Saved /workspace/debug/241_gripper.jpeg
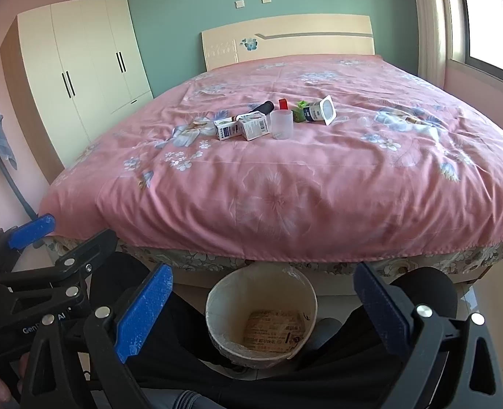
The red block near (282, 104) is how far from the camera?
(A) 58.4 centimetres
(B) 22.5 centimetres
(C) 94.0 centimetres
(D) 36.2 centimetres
(A) 58.4 centimetres
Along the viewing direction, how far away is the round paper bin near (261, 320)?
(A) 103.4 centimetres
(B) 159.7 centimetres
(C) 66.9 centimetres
(C) 66.9 centimetres
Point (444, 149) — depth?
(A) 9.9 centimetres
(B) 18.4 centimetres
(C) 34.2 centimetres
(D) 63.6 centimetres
(C) 34.2 centimetres
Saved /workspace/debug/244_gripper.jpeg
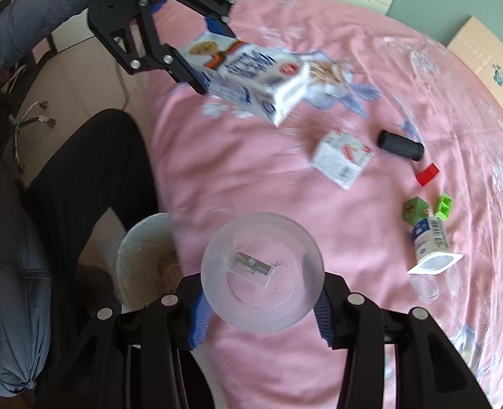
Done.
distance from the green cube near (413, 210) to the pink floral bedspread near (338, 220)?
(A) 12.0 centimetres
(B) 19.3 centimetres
(A) 12.0 centimetres
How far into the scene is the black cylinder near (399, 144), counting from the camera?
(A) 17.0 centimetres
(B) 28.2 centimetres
(B) 28.2 centimetres
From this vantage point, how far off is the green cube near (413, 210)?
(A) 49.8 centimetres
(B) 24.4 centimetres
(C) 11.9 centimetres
(B) 24.4 centimetres
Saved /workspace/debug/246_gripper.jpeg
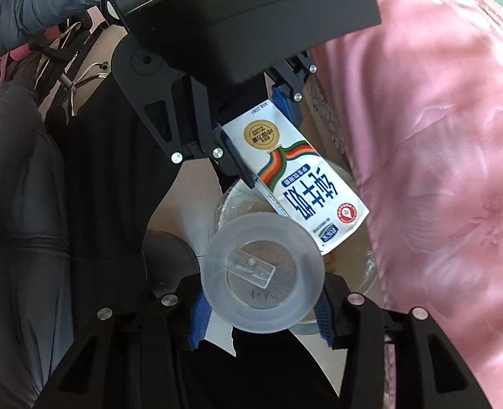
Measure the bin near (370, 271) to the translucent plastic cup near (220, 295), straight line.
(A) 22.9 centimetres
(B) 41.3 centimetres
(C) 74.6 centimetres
(A) 22.9 centimetres
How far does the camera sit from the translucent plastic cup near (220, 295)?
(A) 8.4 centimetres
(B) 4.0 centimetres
(A) 8.4 centimetres
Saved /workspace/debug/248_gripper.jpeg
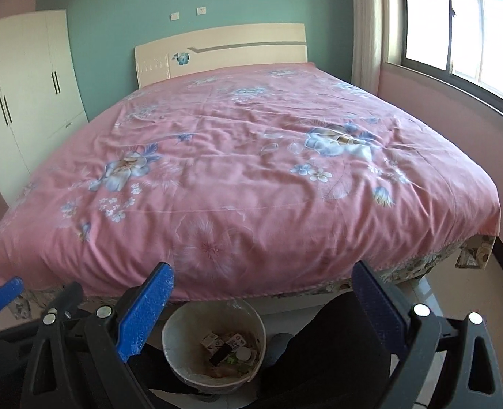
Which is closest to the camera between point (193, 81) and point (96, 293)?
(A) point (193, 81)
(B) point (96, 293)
(B) point (96, 293)
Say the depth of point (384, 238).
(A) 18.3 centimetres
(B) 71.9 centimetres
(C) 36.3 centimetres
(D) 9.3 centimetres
(C) 36.3 centimetres
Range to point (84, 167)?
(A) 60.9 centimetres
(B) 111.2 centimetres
(A) 60.9 centimetres
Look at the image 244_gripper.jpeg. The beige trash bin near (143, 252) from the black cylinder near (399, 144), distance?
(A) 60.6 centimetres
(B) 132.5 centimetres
(A) 60.6 centimetres
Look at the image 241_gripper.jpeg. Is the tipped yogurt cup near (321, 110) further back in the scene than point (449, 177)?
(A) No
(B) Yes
(B) Yes
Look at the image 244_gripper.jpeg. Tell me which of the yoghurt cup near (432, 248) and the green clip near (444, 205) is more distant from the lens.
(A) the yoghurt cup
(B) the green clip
(B) the green clip
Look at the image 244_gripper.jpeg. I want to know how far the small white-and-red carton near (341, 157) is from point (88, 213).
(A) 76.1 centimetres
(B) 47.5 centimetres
(B) 47.5 centimetres
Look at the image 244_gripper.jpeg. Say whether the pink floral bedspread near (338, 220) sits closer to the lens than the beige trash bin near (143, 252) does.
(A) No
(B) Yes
(B) Yes
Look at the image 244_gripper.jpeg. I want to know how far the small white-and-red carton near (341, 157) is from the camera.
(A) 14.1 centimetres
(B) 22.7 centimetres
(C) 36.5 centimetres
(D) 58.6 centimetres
(B) 22.7 centimetres
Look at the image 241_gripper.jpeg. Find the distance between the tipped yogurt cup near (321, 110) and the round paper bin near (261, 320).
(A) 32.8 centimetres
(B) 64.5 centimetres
(B) 64.5 centimetres
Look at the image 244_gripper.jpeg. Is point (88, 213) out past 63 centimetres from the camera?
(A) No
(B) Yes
(A) No
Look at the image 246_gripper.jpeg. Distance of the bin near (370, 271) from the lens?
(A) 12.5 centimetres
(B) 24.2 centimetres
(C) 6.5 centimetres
(B) 24.2 centimetres
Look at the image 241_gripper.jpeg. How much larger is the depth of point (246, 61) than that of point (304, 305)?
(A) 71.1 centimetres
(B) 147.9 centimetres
(B) 147.9 centimetres
